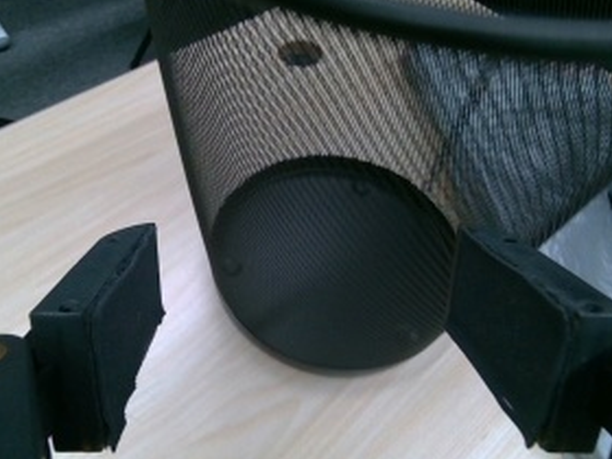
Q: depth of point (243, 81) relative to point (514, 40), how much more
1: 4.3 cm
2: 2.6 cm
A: 2
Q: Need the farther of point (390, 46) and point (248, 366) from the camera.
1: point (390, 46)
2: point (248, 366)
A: 2
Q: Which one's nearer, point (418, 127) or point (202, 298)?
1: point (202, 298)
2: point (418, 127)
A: 2
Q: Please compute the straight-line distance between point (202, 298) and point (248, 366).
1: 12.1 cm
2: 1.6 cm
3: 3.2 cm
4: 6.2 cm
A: 4
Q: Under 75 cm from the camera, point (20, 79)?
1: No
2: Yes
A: 1
